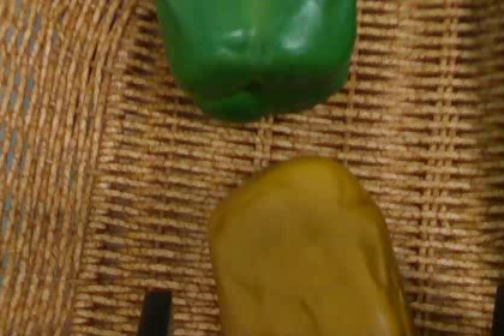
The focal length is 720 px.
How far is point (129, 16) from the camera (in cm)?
24.9
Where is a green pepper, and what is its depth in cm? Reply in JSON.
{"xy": [256, 12], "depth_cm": 19.0}
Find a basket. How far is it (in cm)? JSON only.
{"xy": [40, 179], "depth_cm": 23.6}
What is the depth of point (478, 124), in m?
0.23
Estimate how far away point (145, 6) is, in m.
0.25
